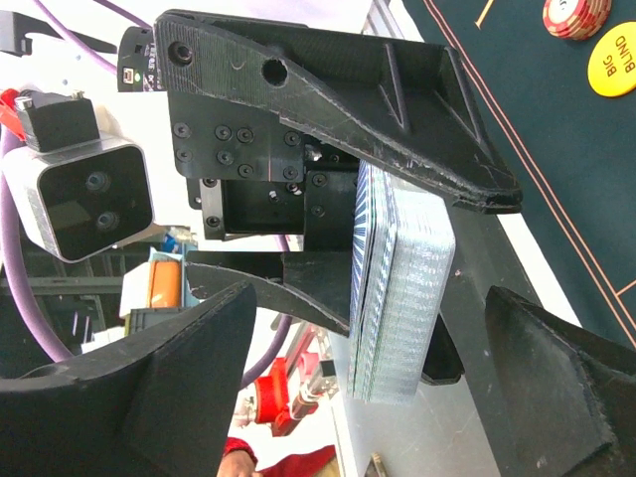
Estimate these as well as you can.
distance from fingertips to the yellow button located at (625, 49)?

26.7 cm

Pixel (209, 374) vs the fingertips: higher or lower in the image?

lower

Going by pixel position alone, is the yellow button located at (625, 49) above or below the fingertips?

above

